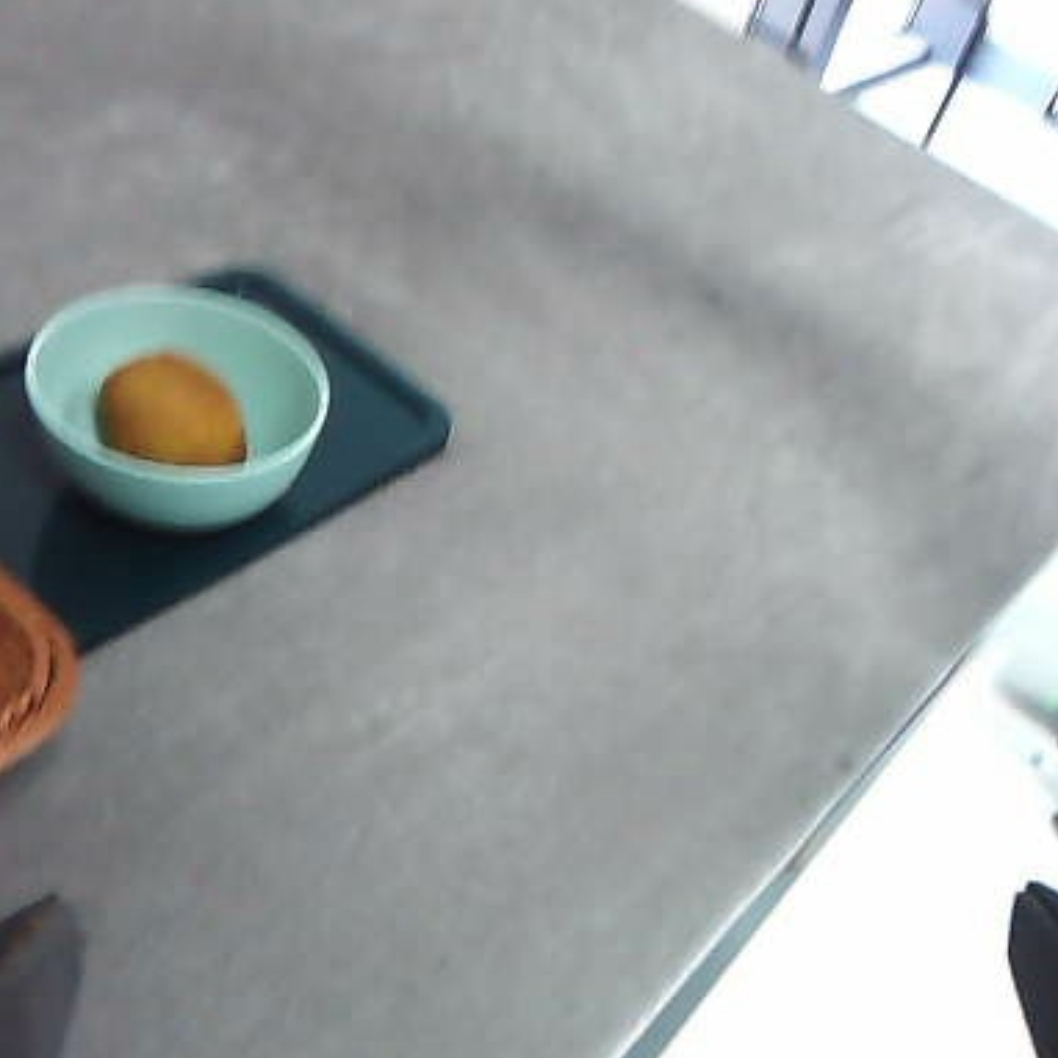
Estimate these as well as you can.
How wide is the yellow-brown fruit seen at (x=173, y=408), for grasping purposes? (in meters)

0.059 m

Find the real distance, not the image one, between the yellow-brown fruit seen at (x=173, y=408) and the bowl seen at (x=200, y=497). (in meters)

0.043 m

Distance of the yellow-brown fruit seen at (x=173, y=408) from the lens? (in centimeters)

53.1 cm

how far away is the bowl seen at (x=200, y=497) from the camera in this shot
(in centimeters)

51.9 cm

